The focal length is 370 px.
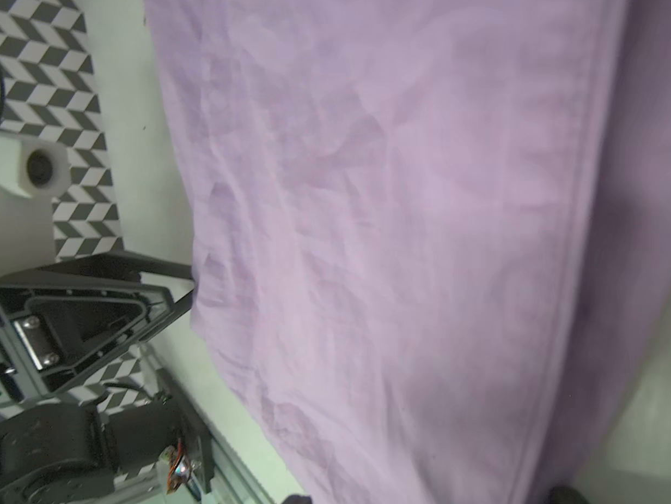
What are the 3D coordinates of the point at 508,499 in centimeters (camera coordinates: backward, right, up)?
(-8.1, 4.3, -5.8)

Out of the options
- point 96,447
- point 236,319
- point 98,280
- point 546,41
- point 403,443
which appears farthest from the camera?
point 96,447

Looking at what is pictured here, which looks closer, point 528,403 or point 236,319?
point 528,403

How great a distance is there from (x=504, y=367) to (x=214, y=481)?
0.411 metres

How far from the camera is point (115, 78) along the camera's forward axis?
52.6cm

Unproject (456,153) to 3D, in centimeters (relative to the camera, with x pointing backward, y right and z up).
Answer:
(-7.7, 2.6, 1.9)

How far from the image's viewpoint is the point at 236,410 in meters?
0.295

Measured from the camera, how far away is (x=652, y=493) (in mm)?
63

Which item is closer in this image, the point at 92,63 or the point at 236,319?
the point at 236,319

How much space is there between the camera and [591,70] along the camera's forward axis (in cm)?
5.7

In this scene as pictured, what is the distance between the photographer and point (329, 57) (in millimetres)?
108

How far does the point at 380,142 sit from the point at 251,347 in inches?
5.34

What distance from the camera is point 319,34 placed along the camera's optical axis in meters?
0.110

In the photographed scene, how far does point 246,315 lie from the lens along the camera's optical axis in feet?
0.644

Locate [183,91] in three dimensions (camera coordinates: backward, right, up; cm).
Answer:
(-21.6, -7.7, 7.7)

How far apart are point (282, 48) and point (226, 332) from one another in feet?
0.494

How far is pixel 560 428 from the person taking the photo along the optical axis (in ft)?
0.247

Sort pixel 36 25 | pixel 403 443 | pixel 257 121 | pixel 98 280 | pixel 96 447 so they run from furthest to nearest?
pixel 36 25 > pixel 96 447 > pixel 98 280 > pixel 257 121 > pixel 403 443

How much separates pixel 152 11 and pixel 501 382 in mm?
240

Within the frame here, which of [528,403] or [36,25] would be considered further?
[36,25]

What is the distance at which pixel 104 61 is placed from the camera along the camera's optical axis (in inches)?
22.05

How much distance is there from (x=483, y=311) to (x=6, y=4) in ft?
2.482

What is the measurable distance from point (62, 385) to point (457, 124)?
0.280 metres
